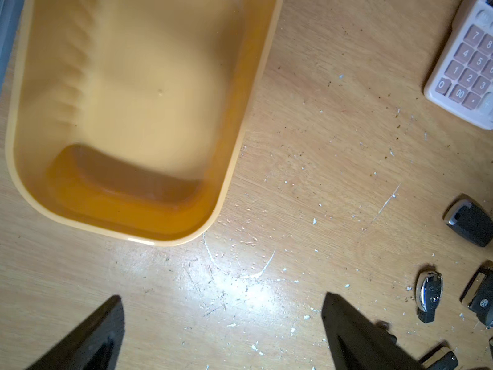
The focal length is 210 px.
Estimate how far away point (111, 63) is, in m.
0.202
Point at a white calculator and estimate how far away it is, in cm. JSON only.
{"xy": [467, 86], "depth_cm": 24.6}
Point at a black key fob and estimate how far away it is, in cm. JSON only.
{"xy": [430, 281], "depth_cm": 30.2}
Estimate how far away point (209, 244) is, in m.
0.256
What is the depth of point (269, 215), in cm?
26.1
